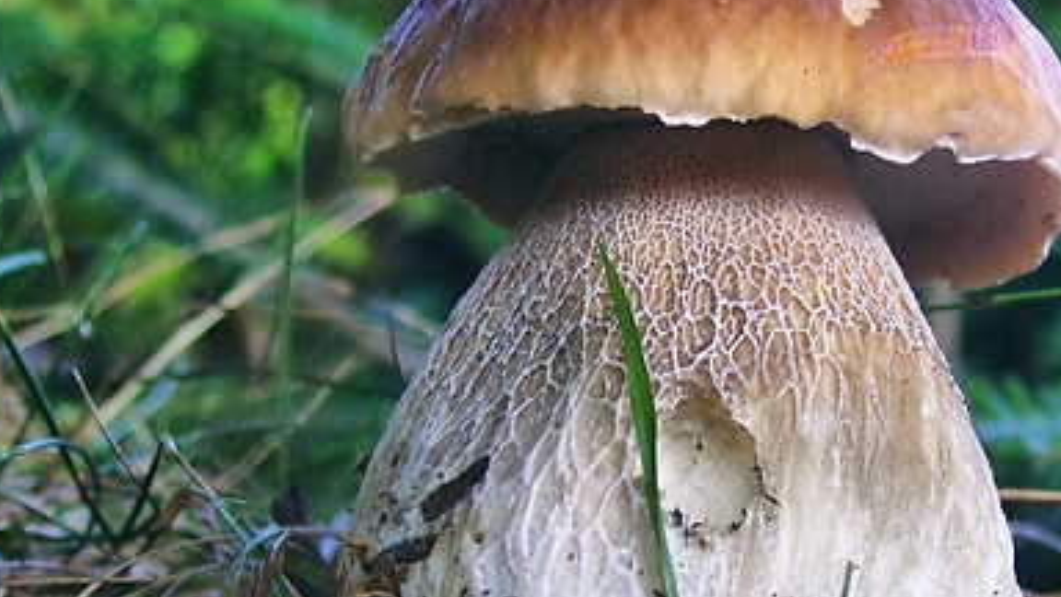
Depth to the brown mushroom cap, please. I need it in inches. Format: JSON -> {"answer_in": 8.9}
Depth to the mushroom stem, please. I need it in inches. Format: JSON -> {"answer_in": 9.9}
